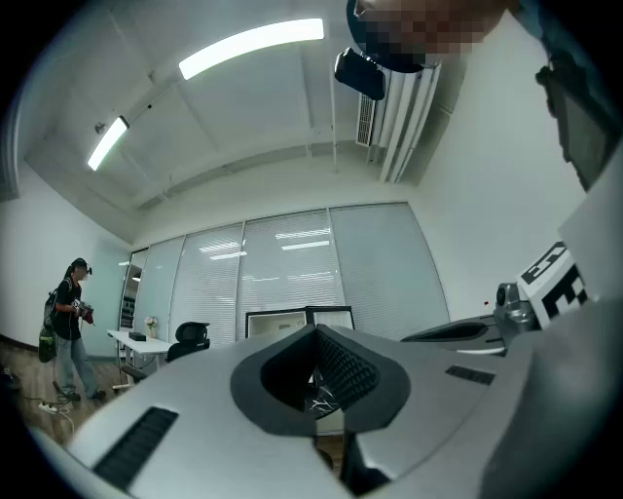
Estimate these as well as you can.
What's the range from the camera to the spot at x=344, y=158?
2150mm

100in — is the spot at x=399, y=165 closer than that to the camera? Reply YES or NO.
YES

